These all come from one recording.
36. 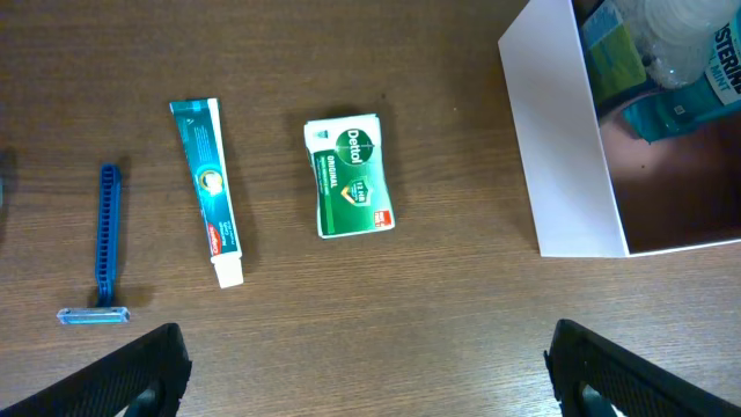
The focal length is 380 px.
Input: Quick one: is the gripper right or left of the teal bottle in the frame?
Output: left
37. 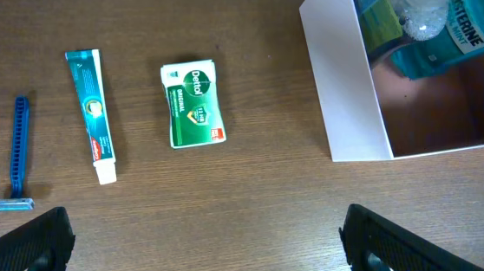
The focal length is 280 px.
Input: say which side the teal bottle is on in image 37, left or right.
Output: right
